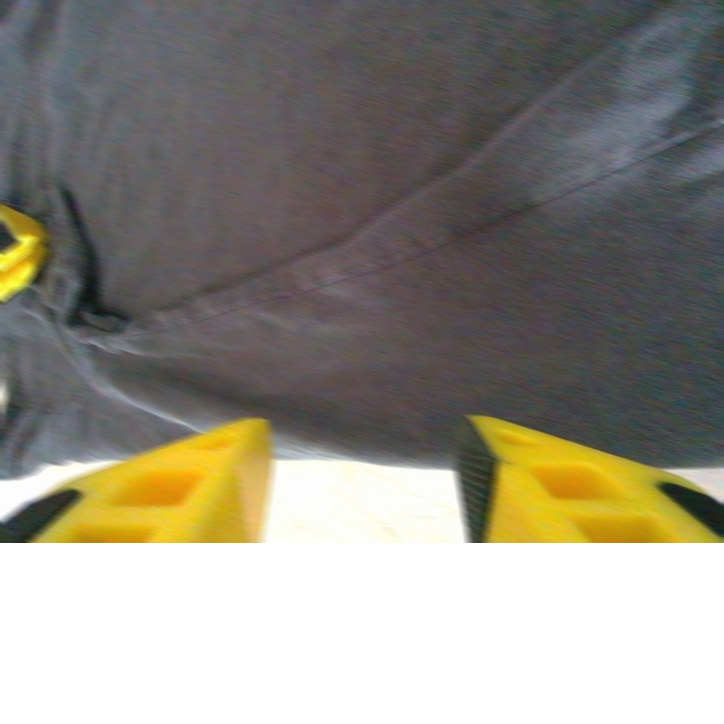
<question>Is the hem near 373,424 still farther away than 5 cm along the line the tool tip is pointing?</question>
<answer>Yep.</answer>
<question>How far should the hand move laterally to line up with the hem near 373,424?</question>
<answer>Right 0.6 cm.</answer>
